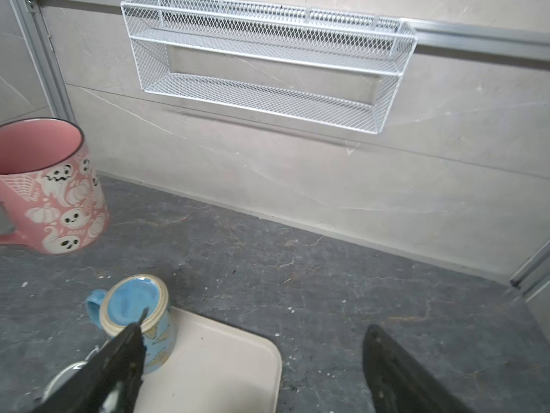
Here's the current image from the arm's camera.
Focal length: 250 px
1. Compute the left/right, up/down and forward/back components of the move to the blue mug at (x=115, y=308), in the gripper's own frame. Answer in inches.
7.0 left, 7.3 down and 6.6 forward
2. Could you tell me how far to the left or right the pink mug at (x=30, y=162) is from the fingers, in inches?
9.4 left
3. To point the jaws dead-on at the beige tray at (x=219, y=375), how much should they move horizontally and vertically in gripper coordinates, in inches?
1.9 left and 12.3 down
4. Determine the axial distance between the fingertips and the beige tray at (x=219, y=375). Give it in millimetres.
159
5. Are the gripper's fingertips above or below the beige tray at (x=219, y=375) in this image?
above
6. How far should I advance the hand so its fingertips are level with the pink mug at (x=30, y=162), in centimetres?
19.6
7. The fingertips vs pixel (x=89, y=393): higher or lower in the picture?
higher
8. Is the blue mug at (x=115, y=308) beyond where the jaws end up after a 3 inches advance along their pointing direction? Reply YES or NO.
YES
